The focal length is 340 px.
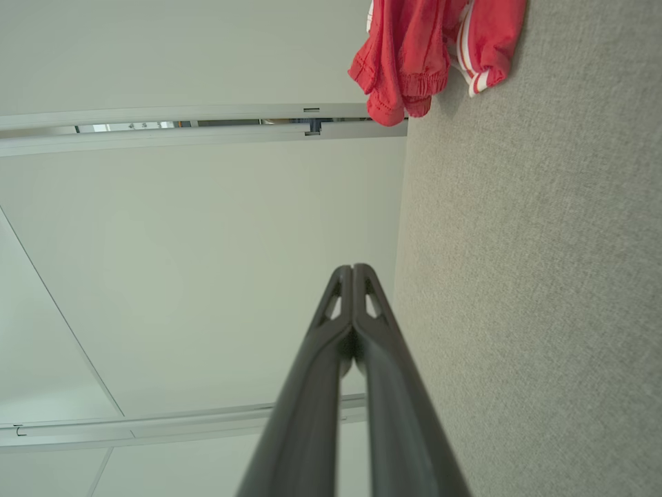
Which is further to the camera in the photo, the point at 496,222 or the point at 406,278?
the point at 406,278

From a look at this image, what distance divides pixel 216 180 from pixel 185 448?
89.6cm

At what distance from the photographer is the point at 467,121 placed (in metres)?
0.250

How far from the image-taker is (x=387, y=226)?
908mm

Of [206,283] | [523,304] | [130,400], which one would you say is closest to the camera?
[523,304]

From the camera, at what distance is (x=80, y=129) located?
2.228 feet

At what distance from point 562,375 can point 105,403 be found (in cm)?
126.1

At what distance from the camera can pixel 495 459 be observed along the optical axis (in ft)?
0.822

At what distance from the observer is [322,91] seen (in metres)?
0.708

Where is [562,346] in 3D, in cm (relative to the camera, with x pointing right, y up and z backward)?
(12.3, -5.3, -17.7)

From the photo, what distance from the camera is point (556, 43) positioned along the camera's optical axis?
0.160 metres

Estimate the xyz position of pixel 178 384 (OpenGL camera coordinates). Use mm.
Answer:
(-478, -430, -1085)

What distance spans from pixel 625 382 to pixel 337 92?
27.60 inches

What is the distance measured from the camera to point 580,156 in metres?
0.153

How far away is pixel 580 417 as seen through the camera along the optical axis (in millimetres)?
169

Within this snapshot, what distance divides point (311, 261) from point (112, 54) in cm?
60.0

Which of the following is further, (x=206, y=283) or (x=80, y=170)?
(x=206, y=283)

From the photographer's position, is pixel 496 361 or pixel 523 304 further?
pixel 496 361

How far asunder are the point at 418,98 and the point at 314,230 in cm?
60.1

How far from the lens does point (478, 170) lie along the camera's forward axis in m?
0.241

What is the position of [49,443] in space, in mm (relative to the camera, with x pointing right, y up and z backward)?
(-901, -624, -1078)

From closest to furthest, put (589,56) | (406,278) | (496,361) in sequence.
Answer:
(589,56)
(496,361)
(406,278)

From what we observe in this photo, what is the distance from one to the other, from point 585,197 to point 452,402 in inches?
9.34
